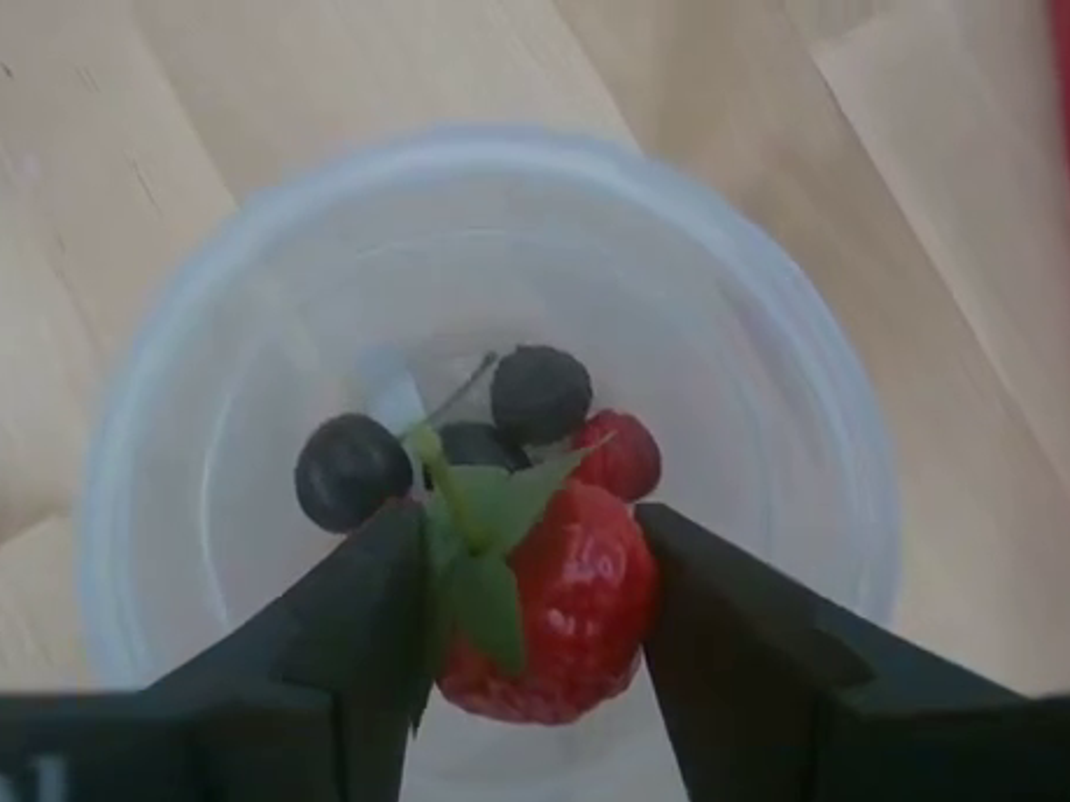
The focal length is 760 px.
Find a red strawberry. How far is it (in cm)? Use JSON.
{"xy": [579, 563], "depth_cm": 8.5}
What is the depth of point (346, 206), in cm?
17.7
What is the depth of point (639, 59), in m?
0.18
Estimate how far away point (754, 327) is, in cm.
17.5
